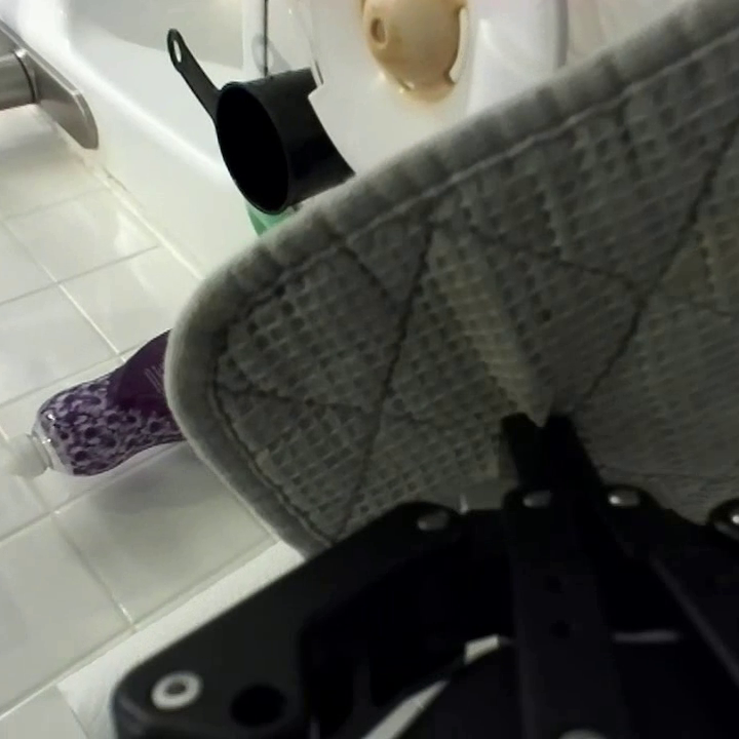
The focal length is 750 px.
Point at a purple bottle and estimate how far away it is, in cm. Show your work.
Location: (103, 419)
Opposite edges: (79, 385), (122, 462)
Span in the image = √((122 − 79)² + (462 − 385)²) = 88 px
Actual span ≈ 6.2 cm
Depth = focal length × actual span / span in the image = 750 × 6.2 / 88 = 52.8 cm
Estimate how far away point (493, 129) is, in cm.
11.9
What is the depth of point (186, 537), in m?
0.533
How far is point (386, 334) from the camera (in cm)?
13.8
